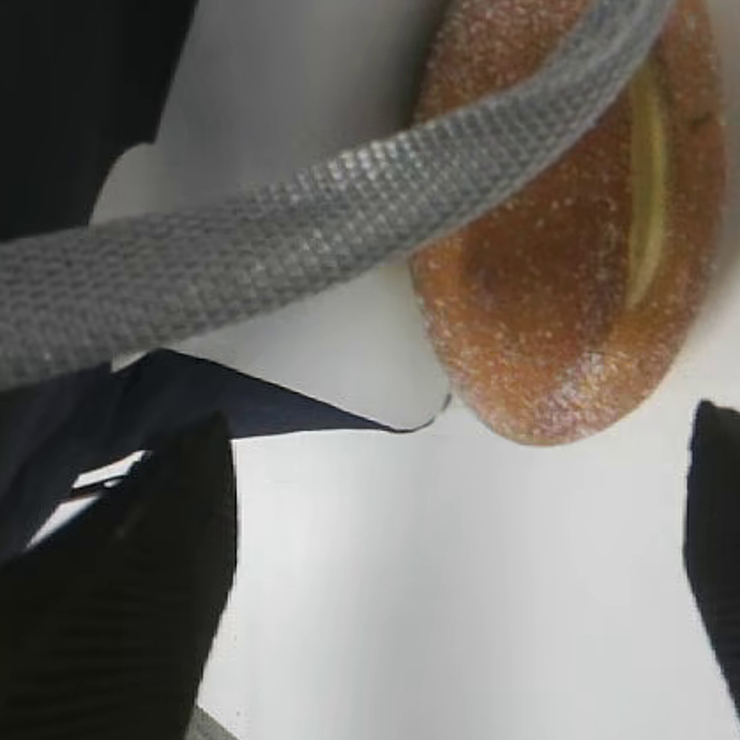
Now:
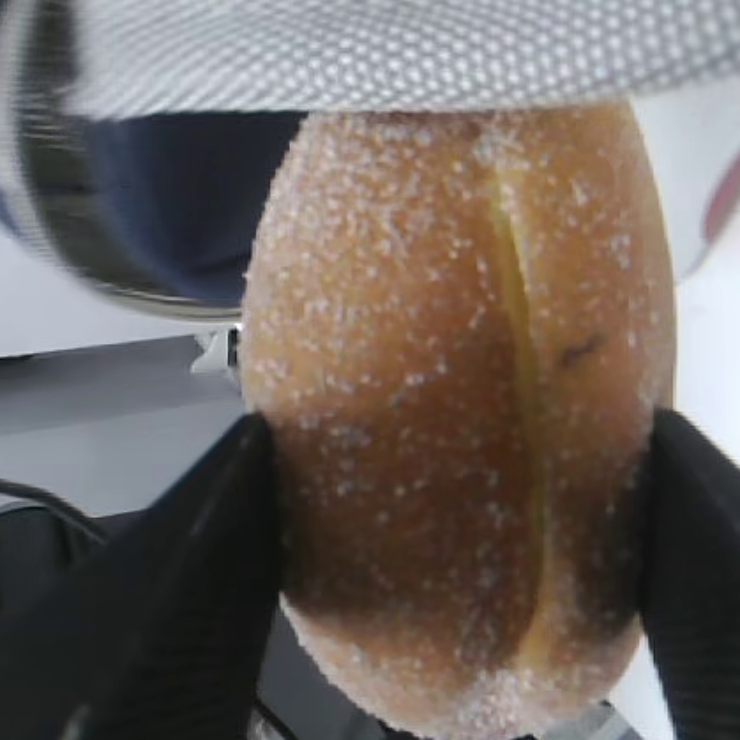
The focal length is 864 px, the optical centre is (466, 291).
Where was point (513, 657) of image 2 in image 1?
moved
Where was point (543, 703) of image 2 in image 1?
moved
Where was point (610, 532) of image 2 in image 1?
moved
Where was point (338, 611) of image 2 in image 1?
moved
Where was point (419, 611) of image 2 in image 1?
moved
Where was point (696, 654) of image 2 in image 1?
on the gripper
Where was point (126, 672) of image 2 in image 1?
on the gripper
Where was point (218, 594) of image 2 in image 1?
on the gripper
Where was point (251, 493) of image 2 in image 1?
on the gripper
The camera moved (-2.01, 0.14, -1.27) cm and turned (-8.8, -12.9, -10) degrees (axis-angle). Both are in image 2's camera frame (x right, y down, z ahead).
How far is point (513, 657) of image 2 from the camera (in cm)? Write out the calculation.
Same point in image 1: it moved, so can't triangulate
Depth ≈ 10.8 cm
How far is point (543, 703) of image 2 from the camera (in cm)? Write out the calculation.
Same point in image 1: it moved, so can't triangulate
Depth ≈ 11.3 cm
